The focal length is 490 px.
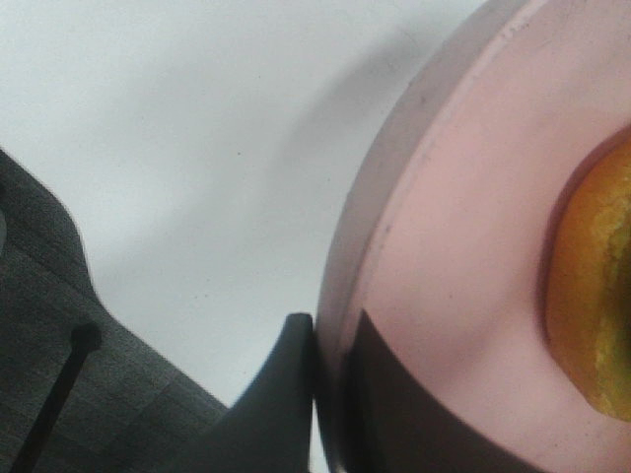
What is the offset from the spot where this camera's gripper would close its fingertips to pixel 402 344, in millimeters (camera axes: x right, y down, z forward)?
(19, -4, 21)

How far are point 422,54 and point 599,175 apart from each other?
0.116m

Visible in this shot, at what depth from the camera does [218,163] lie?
222mm

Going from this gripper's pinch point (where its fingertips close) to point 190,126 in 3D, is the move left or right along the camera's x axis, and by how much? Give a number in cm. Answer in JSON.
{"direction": "left", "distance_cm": 5.9}

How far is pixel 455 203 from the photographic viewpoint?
0.135 metres

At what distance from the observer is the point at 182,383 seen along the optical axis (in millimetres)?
971

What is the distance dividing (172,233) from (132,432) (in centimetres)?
90.9

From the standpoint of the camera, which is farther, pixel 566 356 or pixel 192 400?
pixel 192 400

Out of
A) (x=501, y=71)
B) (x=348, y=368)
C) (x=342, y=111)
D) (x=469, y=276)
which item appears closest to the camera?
(x=348, y=368)

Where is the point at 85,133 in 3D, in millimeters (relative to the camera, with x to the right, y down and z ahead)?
(-92, -34, 198)

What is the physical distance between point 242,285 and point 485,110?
0.155m

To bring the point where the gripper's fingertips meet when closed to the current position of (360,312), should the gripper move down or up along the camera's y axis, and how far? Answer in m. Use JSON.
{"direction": "up", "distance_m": 0.021}

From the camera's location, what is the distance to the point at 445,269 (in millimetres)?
141

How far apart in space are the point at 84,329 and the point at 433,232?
869mm

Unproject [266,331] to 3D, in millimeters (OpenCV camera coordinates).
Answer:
(-26, 59, 257)

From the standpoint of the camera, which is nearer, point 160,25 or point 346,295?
point 346,295

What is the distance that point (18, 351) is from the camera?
83.7cm

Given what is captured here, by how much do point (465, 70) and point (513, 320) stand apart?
0.103 meters

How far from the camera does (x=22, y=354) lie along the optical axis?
33.10 inches

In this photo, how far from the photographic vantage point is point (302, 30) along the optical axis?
218 mm

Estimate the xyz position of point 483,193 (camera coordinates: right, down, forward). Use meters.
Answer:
(0.047, -0.007, 0.140)

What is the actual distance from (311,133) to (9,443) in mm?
956

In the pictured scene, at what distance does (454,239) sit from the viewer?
140 mm

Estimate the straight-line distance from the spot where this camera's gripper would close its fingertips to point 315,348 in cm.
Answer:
1.9

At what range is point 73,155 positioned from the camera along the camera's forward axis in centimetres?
19.9

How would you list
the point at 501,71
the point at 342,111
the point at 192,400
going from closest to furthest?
the point at 501,71 → the point at 342,111 → the point at 192,400
